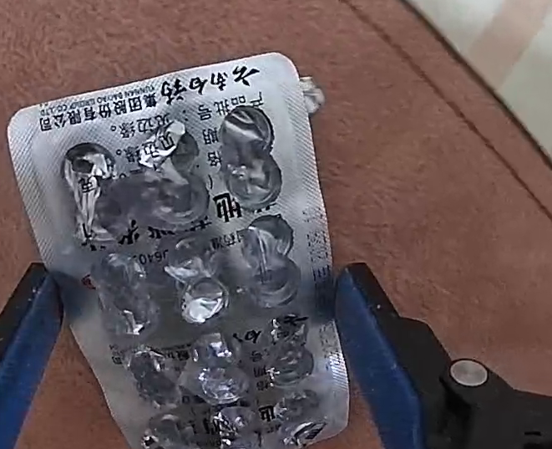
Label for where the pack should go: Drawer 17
Operator: is the silver empty blister pack at <194, 280> further away than 5.1 centimeters from cam
Robot: Yes.
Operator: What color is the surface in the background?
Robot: reddish brown
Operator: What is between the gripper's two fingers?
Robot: a blister pack
Operator: The surface at <520, 79>: less than 20 centimeters from camera?
Robot: Yes.
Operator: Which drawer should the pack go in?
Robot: Drawer 17
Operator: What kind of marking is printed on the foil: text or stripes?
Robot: text
